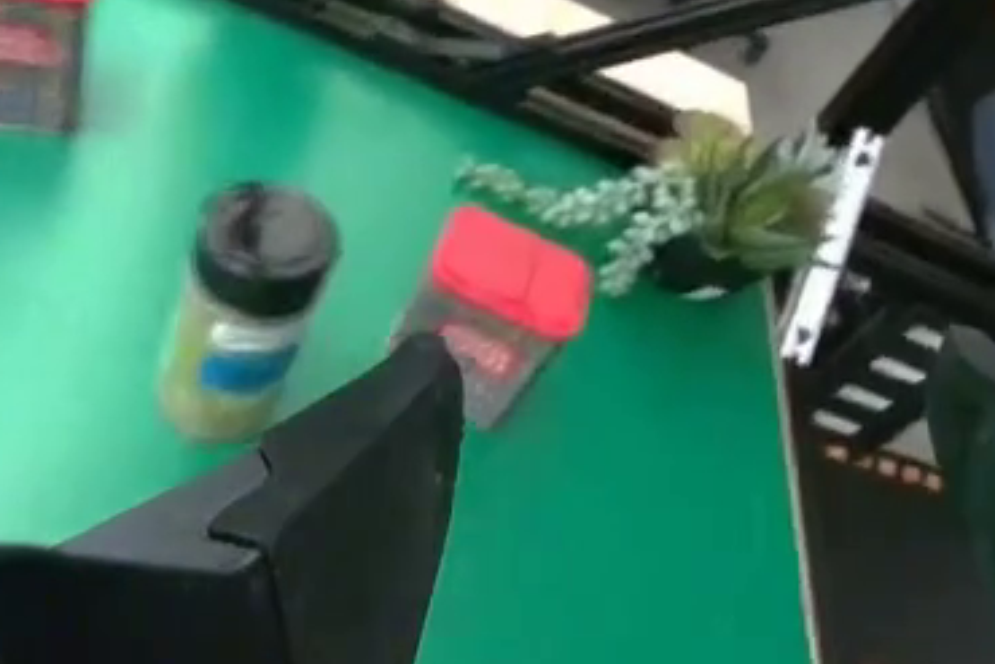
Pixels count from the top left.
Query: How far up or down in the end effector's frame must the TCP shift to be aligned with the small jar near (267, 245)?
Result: 0.045m down.
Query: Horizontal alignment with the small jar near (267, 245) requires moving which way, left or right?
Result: Left.
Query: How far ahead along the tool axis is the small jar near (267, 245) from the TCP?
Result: Roughly 0.163m.
